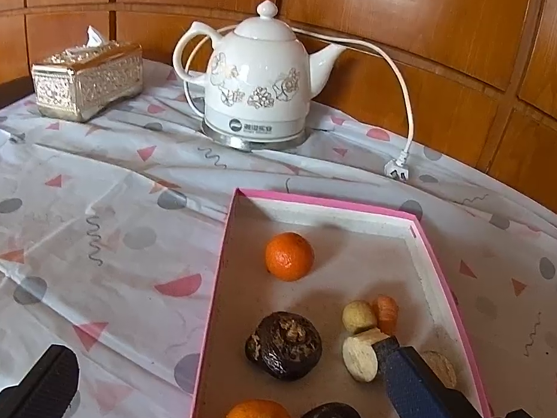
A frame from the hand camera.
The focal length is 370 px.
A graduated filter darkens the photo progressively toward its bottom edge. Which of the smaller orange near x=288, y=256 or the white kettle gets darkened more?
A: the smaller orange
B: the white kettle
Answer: A
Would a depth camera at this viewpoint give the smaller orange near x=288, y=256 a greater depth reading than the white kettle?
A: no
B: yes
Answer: A
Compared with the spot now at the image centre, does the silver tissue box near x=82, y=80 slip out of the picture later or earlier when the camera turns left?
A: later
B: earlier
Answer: A
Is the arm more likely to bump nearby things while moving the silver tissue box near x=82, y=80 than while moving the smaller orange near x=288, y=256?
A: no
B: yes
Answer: B
